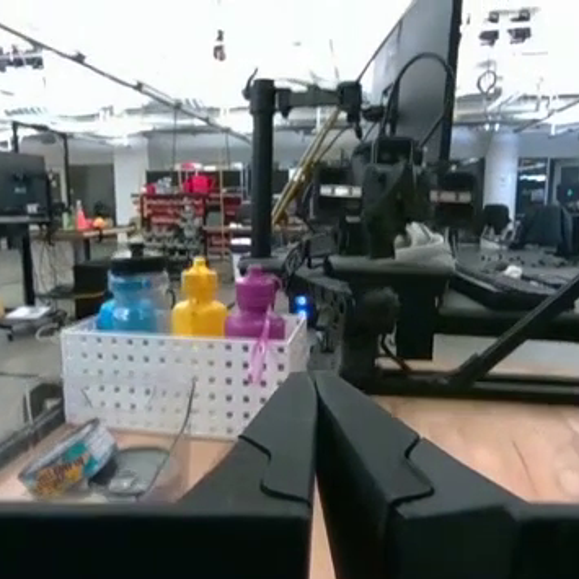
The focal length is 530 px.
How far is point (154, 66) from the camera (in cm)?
472.7
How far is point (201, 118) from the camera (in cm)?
495.0
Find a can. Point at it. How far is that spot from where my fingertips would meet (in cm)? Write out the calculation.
Where the fingertips would meet: pixel (314, 390), depth ≈ 11.0 cm
Can: pixel (74, 462), depth ≈ 44.8 cm
Ahead = object depth - fingertip depth = 44.8 - 11.0 = 33.8 cm
Right of the fingertips ≈ -17.3 cm
Down from the fingertips ≈ 12.1 cm
Straight-line distance = √(ahead² + right² + down²) = √(33.8² + (-17.3)² + 12.1²) = 39.9 cm
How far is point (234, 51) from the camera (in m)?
4.617
